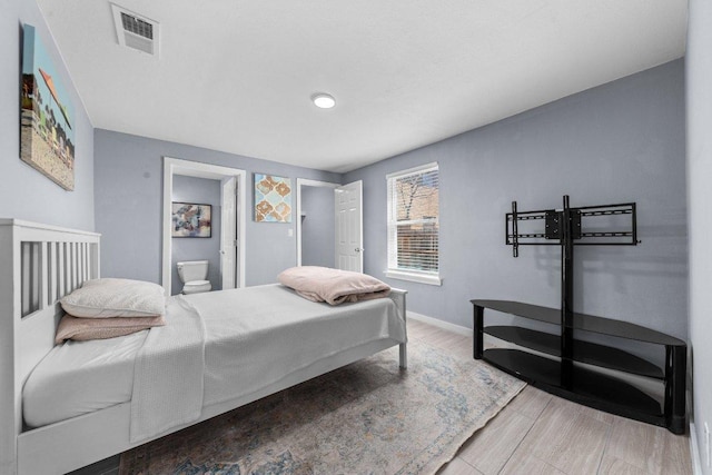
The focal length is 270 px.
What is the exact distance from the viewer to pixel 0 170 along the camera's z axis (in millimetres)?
1128

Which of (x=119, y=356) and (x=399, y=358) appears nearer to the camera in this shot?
(x=119, y=356)

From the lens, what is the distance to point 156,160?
11.1 feet

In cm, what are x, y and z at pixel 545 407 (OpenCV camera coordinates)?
(126, 113, 181)

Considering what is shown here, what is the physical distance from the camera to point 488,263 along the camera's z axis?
2936 mm

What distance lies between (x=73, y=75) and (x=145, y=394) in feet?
7.98

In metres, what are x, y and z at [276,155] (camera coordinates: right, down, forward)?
(-1.17, -1.21, 4.02)

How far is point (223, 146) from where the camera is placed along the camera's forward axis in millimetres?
3643

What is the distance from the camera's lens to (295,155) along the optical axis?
400 centimetres

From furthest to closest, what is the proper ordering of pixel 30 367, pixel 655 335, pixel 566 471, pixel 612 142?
1. pixel 612 142
2. pixel 655 335
3. pixel 566 471
4. pixel 30 367

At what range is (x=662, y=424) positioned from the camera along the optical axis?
5.19ft

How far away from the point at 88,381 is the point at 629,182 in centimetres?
338

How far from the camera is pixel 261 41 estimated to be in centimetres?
172

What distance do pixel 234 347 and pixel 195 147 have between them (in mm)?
3217

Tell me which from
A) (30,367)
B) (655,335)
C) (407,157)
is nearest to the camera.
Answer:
(30,367)

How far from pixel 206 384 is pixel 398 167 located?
3.46 m

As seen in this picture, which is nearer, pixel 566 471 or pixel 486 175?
pixel 566 471

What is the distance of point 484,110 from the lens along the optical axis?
8.66 feet

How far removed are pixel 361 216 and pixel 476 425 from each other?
10.3 ft

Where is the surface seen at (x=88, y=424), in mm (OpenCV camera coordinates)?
(-1029, 719, 1052)

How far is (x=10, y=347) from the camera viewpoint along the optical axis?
2.87 ft

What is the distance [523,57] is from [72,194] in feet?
11.7

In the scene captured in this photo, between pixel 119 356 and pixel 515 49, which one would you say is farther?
pixel 515 49
